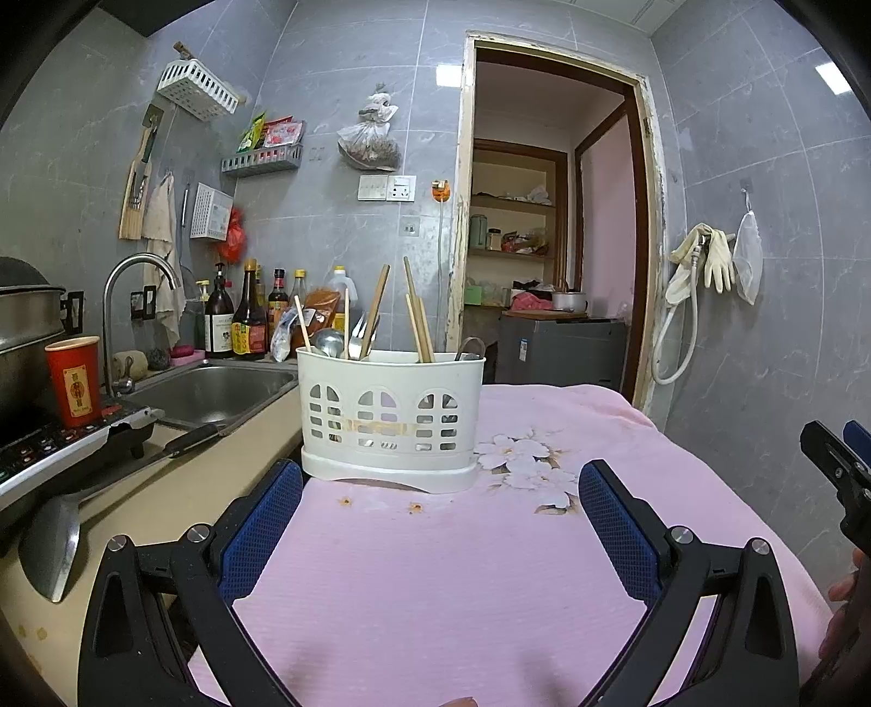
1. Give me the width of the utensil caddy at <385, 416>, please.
Something like 17.3 centimetres.
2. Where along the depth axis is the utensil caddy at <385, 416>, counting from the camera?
Around 29.4 centimetres.
